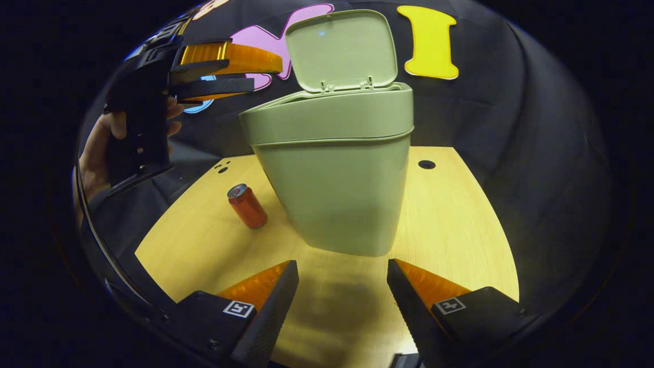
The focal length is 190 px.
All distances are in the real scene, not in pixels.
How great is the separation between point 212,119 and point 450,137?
93.5 cm

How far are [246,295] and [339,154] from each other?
0.506ft

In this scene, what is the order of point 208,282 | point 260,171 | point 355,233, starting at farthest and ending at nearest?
point 260,171, point 208,282, point 355,233

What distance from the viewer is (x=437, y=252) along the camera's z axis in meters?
0.261

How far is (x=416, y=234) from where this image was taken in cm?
30.8

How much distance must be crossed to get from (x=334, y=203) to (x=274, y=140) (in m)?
0.111

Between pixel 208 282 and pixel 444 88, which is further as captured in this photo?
pixel 444 88

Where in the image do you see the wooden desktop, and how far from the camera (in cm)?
(458,233), 27.6 cm

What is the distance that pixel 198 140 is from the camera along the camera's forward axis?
2.403ft

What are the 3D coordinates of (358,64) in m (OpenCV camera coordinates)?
(0.050, -0.237, 0.247)

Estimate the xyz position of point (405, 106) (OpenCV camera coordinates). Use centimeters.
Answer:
(6.8, -7.9, 13.6)

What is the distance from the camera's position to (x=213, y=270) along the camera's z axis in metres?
0.314

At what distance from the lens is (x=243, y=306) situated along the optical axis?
0.066 m

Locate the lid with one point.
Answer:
(342, 47)

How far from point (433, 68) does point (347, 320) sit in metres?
0.663

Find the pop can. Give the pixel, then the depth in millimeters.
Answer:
(247, 206), 377 millimeters

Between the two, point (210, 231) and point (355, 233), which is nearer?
point (355, 233)

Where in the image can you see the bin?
[334,171]

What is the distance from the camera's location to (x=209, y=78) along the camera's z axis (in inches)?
17.25

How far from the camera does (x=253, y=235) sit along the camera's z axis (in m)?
0.392

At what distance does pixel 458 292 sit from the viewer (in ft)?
0.225
